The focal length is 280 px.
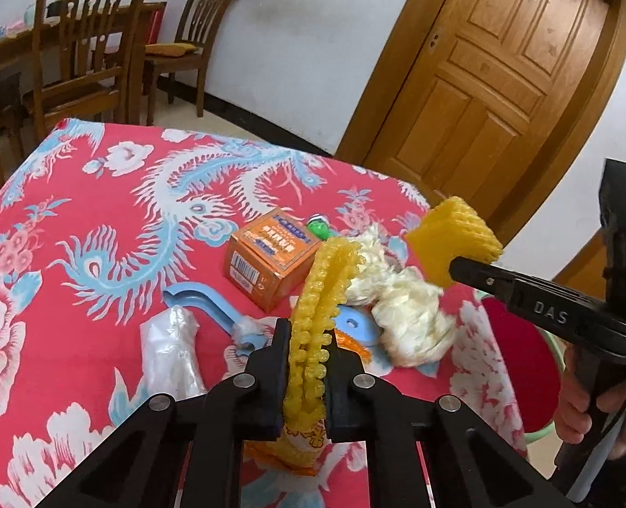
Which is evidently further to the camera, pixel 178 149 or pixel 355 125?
pixel 355 125

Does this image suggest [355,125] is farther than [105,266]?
Yes

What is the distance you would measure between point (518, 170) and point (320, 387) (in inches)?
60.33

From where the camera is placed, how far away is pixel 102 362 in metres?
0.121

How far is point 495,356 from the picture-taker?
0.236 m

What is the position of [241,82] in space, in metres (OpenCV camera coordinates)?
(-0.424, -1.026, 1.381)

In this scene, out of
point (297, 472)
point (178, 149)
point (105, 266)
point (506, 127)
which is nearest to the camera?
point (297, 472)

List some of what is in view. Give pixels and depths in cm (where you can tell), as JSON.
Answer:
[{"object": "orange carton", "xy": [269, 259], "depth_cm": 16.4}, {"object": "clear plastic bag", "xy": [173, 352]}, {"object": "yellow foam fruit net", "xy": [320, 303]}, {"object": "small green toy", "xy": [319, 225]}, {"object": "door", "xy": [501, 67], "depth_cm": 87.8}, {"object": "red flowered tablecloth", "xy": [90, 227], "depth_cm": 17.5}]

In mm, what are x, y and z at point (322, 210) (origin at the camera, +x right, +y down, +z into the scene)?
(11, -47, 293)

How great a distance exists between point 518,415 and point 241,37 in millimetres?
1857

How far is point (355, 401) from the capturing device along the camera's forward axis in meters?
0.070

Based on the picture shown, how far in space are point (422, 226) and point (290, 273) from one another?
0.105 m

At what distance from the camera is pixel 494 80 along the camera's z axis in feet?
3.082

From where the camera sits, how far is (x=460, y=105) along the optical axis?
111.7 centimetres

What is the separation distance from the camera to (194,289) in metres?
0.162

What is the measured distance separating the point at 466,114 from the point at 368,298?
139.9 cm

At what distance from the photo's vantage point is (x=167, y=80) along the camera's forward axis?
60.18 inches

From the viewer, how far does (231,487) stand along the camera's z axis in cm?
3.8
